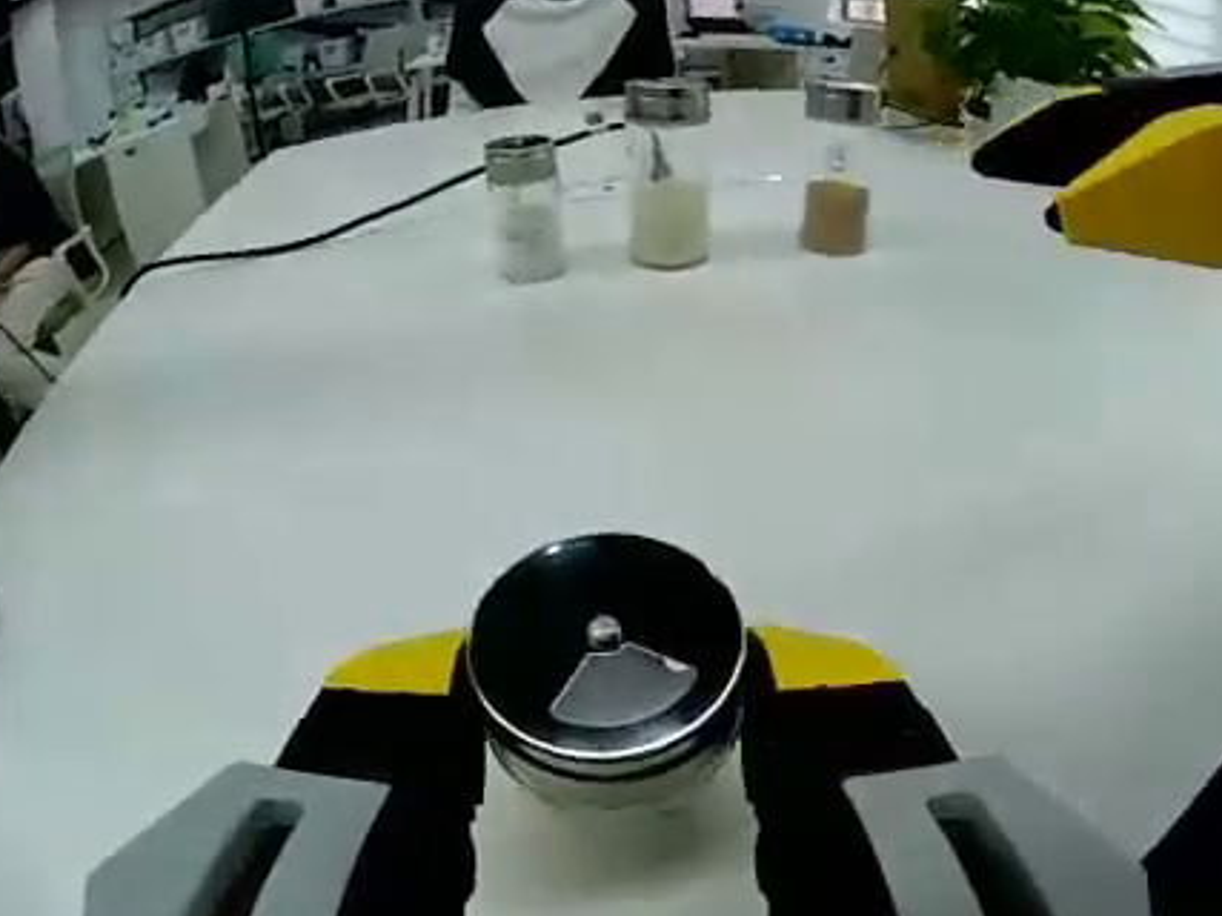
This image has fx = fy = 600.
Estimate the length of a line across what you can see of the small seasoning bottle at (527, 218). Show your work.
Physical span ≈ 9.5 cm
Edge pixels: (518, 135), (534, 280)
Span in the image = sqrt((534 - 518)^2 + (280 - 135)^2) = 146 px
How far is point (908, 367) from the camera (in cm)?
29.3
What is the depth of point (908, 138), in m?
0.79
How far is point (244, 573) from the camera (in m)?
0.19
